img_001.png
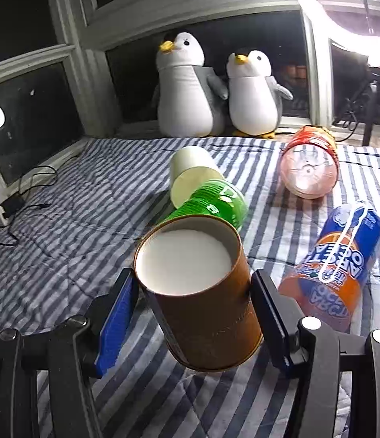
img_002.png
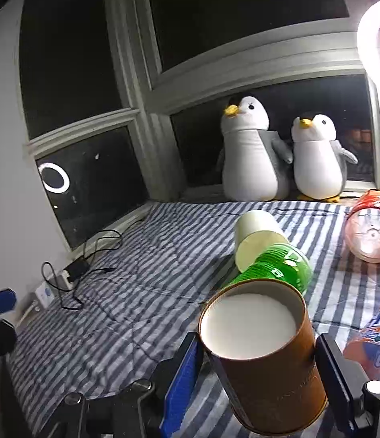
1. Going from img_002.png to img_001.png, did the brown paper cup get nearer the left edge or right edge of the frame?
left edge
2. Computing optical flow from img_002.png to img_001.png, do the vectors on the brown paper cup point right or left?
left
